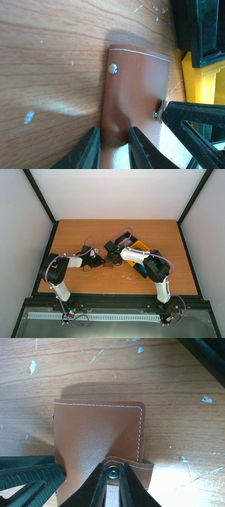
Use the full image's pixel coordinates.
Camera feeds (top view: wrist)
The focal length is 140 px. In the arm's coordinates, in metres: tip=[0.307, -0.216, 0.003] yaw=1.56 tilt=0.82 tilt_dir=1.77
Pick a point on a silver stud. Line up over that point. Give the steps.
Silver stud: pixel (112, 68)
Going straight down, the gripper lands at: (113, 135)
Error right in the image ≈ 0.001 m
Error up in the image ≈ 0.046 m
Image right, in the arm's axes = (cos(yaw), sin(yaw)) = (cos(1.56), sin(1.56)) = (0.011, 1.000)
Image up, in the arm's axes = (-sin(yaw), cos(yaw)) = (-1.000, 0.011)
Move = error right × image right + error up × image up = 0.001 × (0.011, 1.000) + 0.046 × (-1.000, 0.011) = (-0.046, 0.002) m
Target = tip + move = (0.307, -0.216) + (-0.046, 0.002) = (0.261, -0.214) m
Distance to move = √((-0.046)² + 0.002²) = 0.046 m
Lined up before moving (within 0.02 m)? 0.046 ≥ 0.02, so no
